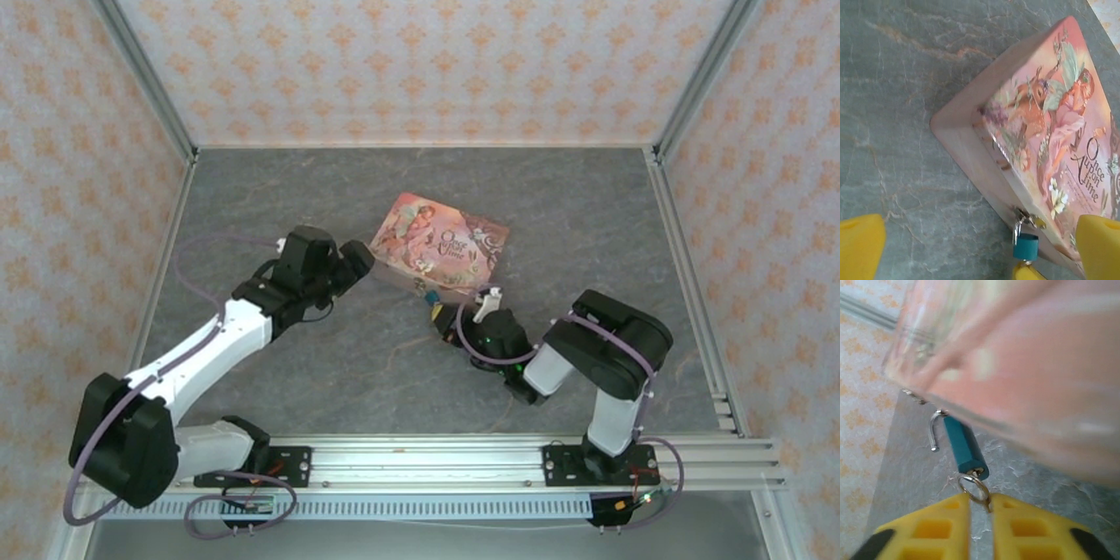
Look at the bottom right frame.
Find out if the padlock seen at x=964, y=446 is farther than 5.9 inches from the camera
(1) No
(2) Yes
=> 1
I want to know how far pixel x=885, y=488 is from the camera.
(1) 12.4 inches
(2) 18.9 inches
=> 2
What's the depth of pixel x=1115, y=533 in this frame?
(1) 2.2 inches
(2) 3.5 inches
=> 2
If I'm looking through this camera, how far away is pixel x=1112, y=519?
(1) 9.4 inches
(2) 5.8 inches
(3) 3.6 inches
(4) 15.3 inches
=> 3
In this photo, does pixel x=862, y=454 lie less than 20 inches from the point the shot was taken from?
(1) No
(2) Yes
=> 1
